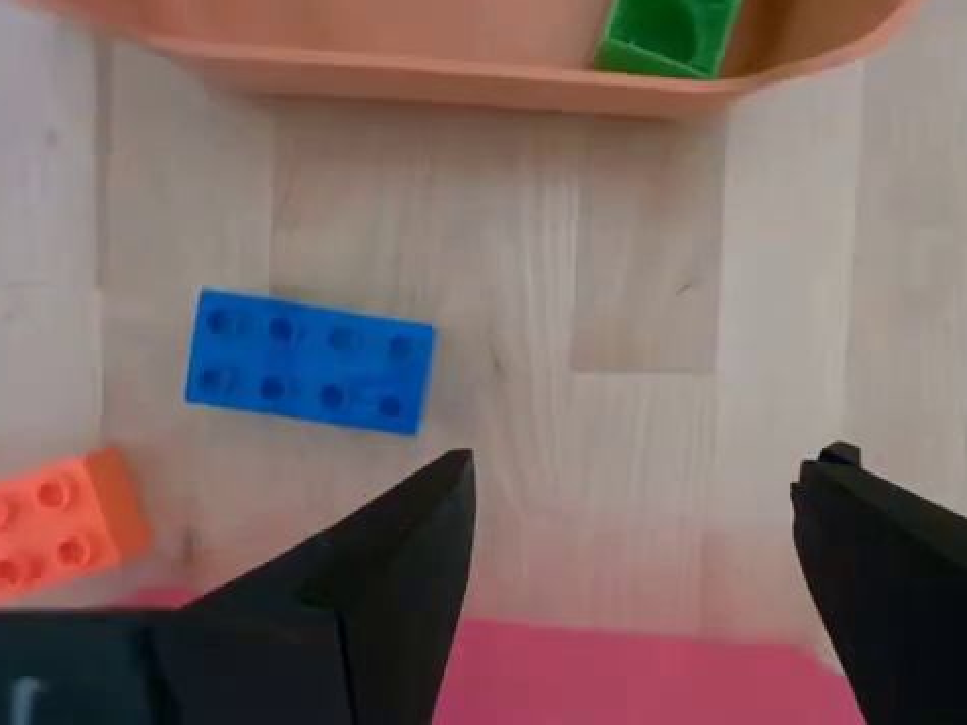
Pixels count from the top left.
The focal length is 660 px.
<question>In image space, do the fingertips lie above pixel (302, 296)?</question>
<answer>No.</answer>
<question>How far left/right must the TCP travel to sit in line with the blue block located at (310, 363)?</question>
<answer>7.9 cm to the left.</answer>
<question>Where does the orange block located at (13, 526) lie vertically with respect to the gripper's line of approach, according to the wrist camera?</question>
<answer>4.6 cm down.</answer>
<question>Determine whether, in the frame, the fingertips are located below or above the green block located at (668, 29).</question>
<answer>Below.</answer>
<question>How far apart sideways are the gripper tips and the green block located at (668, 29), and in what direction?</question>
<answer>1.8 cm to the right.</answer>
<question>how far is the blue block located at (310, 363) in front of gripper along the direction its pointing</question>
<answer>Approx. 7.1 cm.</answer>
